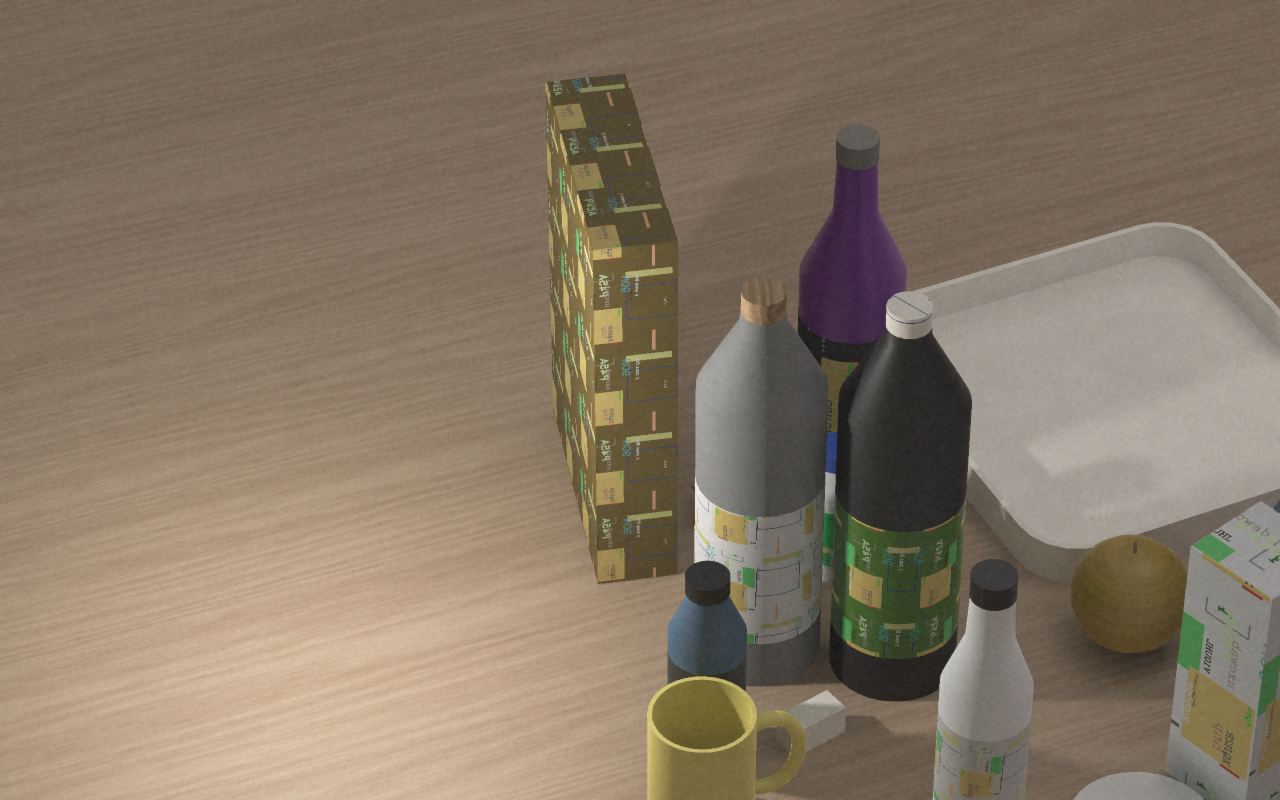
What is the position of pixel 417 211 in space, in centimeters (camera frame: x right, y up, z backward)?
(-17.8, 15.1, -313.5)

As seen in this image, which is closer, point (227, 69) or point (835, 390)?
point (835, 390)

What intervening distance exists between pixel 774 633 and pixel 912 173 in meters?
0.616

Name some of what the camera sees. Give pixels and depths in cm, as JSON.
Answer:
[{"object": "bottle", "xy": [765, 481], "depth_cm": 258.8}]

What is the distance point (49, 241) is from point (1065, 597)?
34.59 inches

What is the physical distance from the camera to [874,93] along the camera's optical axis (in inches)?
128.35

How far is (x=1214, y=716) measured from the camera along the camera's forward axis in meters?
2.571

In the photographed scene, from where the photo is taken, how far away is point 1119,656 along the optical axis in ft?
8.952

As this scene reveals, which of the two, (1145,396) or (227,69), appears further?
(227,69)

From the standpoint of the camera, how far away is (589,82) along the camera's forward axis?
2.751 meters

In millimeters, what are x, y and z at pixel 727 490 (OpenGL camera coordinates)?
(58, -60, -2602)

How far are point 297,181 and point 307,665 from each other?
573 millimetres

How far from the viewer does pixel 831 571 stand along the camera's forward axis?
2.783 meters

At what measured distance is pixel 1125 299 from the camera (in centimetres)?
303.7

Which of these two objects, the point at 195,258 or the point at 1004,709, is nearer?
the point at 1004,709

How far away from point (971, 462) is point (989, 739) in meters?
0.384

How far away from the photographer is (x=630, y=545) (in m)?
2.770

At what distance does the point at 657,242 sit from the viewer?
2.607m
